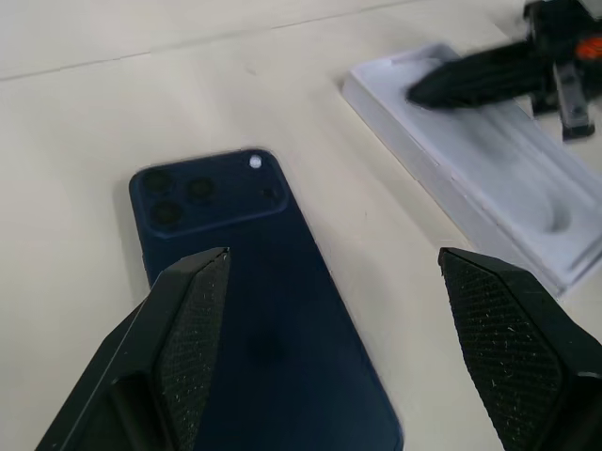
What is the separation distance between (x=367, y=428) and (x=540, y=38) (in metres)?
0.22

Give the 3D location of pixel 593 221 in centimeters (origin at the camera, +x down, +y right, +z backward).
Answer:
(-0.3, 17.3, -21.7)

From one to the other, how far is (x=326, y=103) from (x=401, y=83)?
0.168 feet

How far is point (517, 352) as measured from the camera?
6.7 centimetres

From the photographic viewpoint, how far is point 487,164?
0.746 ft

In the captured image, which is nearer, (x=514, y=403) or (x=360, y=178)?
(x=514, y=403)

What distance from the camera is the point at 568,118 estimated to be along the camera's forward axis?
7.19 inches

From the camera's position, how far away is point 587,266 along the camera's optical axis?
7.69 inches

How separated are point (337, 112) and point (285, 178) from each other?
0.263 feet

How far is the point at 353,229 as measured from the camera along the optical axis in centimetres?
20.3

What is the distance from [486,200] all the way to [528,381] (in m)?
0.16

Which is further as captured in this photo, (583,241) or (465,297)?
(583,241)

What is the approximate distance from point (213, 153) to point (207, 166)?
0.02 meters

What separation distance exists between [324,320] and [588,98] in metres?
0.19

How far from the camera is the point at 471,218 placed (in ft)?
0.69

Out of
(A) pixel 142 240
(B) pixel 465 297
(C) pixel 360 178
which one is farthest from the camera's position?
(C) pixel 360 178

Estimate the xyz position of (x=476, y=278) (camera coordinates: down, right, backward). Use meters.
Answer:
(0.012, 0.040, -0.083)

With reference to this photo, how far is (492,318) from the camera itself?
0.08 m

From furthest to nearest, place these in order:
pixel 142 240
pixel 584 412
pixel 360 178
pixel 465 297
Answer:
pixel 360 178
pixel 142 240
pixel 465 297
pixel 584 412

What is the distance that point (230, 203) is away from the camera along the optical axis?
0.594 feet

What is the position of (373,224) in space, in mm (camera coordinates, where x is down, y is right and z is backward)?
(-2, 41, -208)

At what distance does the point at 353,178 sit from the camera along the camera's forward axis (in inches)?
8.79
